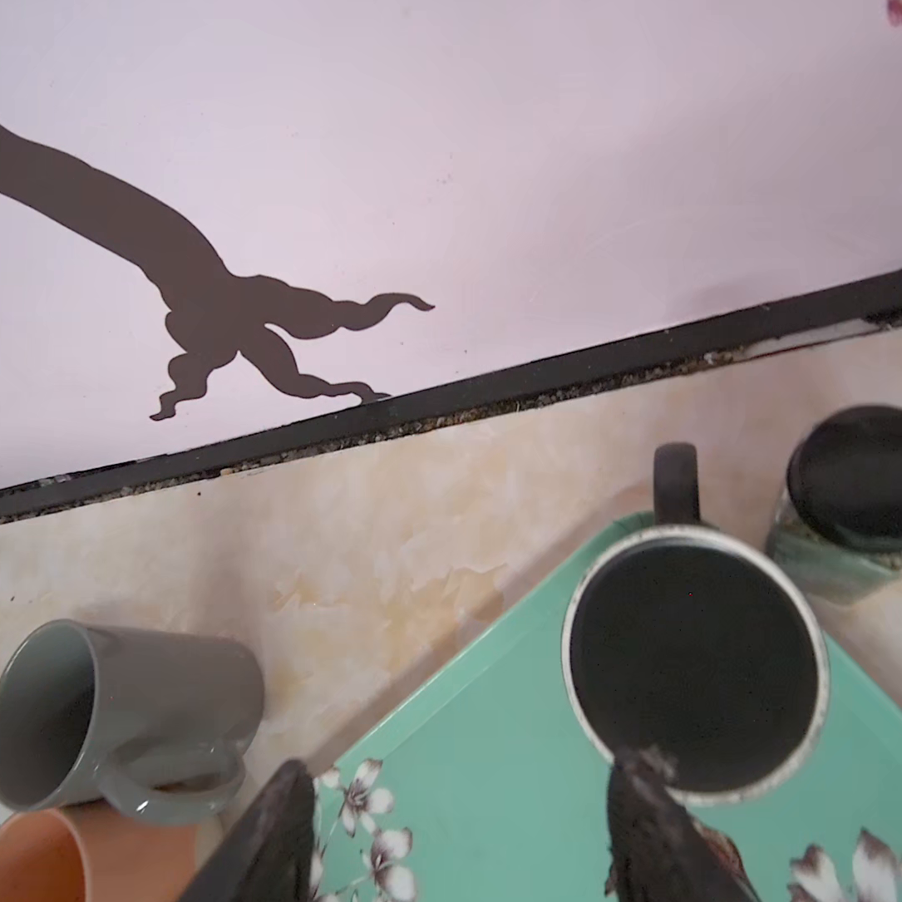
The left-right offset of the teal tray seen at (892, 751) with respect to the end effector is 7 in right.
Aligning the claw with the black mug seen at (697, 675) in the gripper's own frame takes 3 in right and 2 in down.
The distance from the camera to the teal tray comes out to 9 in.
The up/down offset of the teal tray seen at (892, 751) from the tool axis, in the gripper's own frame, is 4 in down.
